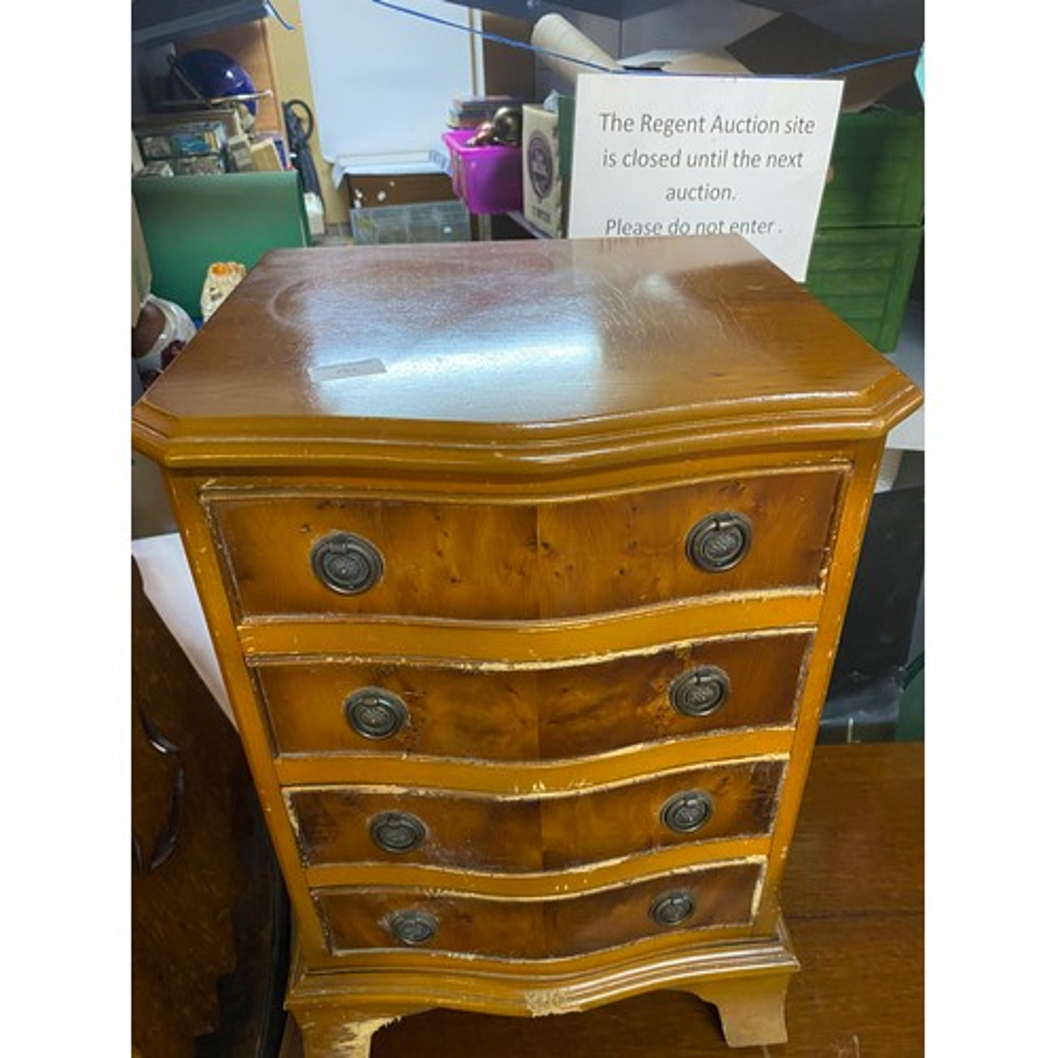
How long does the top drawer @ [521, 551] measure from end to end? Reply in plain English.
Based on the photo, the length of the top drawer @ [521, 551] is estimated at 0.412 meters.
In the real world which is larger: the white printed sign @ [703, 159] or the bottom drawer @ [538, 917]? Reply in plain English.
Comparing the real dimensions of the white printed sign @ [703, 159] and the bottom drawer @ [538, 917], the bigger is the bottom drawer.
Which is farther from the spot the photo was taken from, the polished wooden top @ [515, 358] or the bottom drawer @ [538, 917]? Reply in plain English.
Comparing the polished wooden top @ [515, 358] with the bottom drawer @ [538, 917], the object at greater depth is the bottom drawer.
